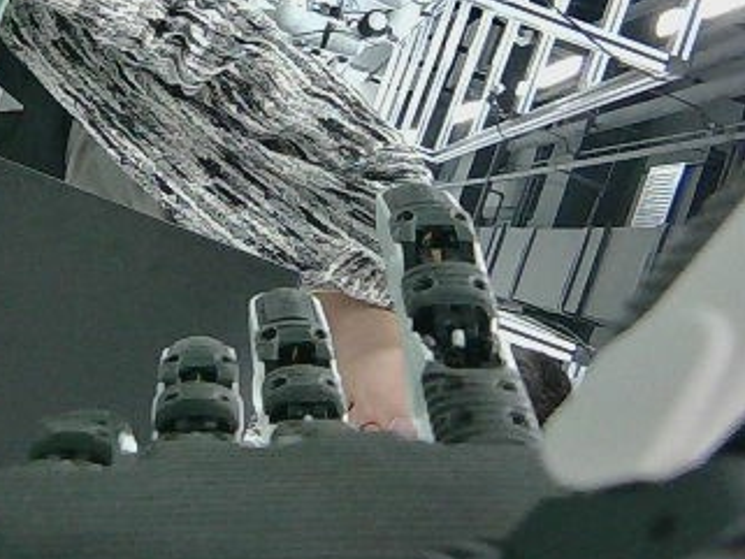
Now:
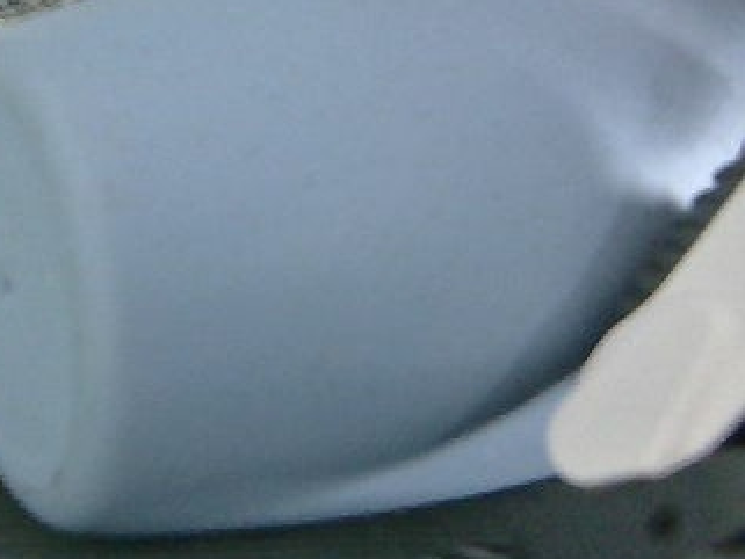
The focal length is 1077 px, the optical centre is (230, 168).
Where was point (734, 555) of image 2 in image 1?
on the gripper
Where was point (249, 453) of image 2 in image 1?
out of view
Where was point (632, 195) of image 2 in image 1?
out of view
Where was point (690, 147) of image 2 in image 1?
out of view
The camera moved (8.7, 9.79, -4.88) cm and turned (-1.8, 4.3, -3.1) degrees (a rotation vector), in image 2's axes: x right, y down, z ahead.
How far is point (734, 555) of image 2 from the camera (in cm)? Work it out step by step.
Same point in image 1: it moves with the camera, so can't triangulate
Estimated depth ≈ 8.6 cm
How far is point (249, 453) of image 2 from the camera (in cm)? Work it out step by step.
Same point in image 1: out of view, so can't triangulate
Estimated depth ≈ 12.0 cm
